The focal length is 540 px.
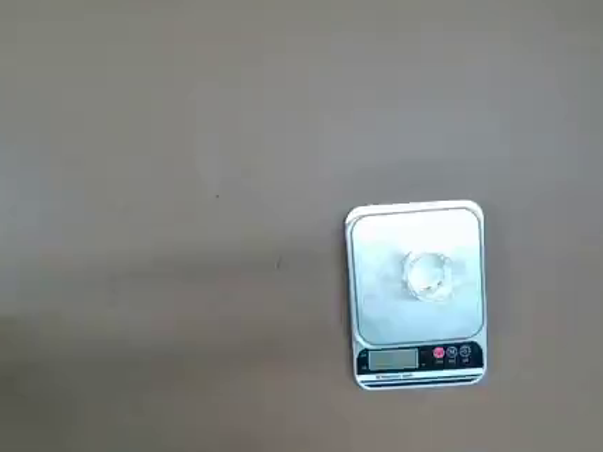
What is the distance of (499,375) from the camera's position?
0.591 meters

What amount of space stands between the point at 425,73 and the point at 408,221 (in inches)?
6.26

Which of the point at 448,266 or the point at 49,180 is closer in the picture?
the point at 448,266

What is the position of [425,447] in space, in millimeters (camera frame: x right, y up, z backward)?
(143, -255, -600)

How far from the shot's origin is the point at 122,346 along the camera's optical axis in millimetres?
620

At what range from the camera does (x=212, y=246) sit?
0.608 meters

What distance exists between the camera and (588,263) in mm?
579

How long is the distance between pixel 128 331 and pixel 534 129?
501 millimetres

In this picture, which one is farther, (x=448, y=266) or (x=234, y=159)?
(x=234, y=159)

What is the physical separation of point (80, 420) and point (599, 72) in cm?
69.5

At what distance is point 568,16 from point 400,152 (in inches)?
8.86

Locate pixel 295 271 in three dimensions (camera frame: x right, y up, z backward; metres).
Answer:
(-0.007, -0.051, -0.603)

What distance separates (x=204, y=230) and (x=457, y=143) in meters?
0.292

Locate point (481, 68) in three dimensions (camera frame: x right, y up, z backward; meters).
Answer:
(0.192, 0.167, -0.579)

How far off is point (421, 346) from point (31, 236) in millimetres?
448

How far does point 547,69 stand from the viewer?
22.63 inches

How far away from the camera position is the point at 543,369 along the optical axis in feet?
1.927

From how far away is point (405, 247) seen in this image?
563 millimetres

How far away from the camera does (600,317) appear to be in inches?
22.86

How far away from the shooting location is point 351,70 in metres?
0.589
